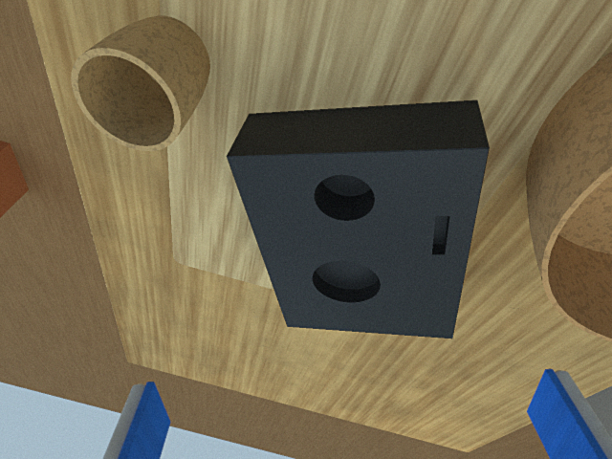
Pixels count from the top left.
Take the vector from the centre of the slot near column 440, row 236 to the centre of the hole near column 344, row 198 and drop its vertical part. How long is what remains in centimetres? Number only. 6.0
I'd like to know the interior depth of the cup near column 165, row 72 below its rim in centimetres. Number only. 5.2
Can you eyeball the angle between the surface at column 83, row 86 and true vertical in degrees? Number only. 1
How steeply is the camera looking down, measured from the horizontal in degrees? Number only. 43
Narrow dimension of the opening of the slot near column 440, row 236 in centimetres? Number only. 0.8
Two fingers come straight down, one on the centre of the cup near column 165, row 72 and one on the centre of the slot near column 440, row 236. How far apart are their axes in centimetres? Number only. 17.9
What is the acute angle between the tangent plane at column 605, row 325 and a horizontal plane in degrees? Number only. 89
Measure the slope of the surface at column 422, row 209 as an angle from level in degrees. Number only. 0
